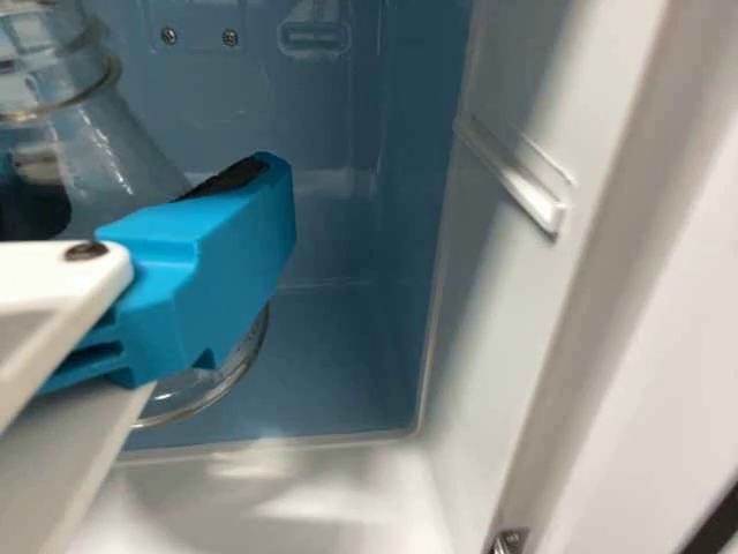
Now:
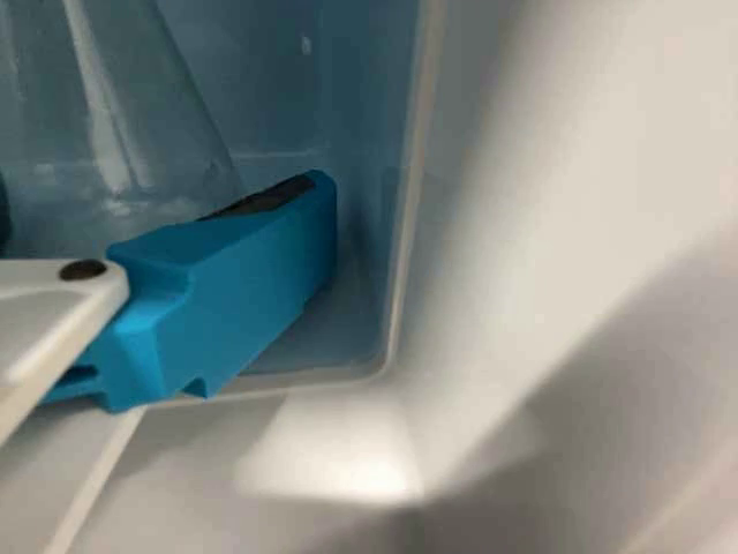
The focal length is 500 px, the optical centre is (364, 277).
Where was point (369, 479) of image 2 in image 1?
[407, 497]
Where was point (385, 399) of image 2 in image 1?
[417, 451]
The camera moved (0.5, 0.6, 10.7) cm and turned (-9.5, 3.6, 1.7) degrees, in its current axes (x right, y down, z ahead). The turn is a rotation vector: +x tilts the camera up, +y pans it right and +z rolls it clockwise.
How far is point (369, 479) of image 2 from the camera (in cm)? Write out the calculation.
Match in image 1: (407, 497)
Lens distortion: small
Without the rotation = (407, 497) rotated by (9.5, -3.6, -1.7) degrees = (379, 403)
Parallax in y = 403 − 479 = -76 px
Pixels from centre = 403 − 277 = 126 px
Depth = (focal length × move down − pixels from centre × move ahead) / parallax = (500 × 0.6 − 126 × 10.7) / (-76) = (300 − 1348.2) / (-76) = -1048.2 / (-76) = 13.8 cm
